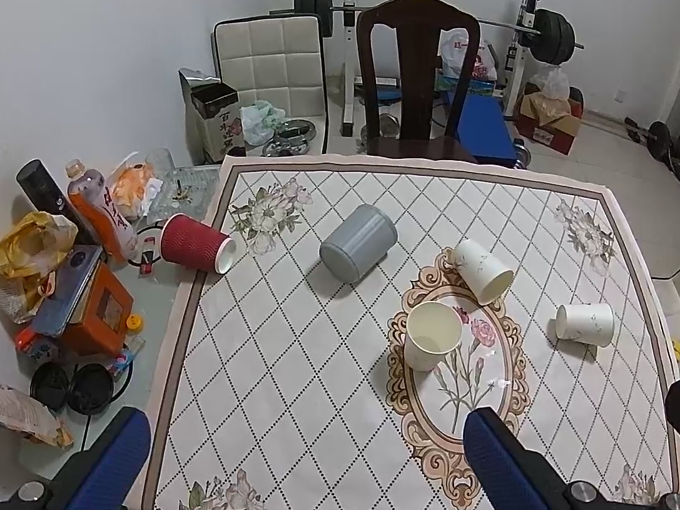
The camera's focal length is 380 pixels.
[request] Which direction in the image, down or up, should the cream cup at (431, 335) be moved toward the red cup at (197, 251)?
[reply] up
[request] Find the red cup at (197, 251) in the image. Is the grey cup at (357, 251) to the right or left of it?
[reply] right
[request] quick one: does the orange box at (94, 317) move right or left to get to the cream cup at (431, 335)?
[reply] right
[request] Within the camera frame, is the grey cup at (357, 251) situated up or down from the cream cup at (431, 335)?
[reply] up
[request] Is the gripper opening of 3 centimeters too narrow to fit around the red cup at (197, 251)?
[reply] Yes.
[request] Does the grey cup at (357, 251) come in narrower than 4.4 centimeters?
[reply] No.
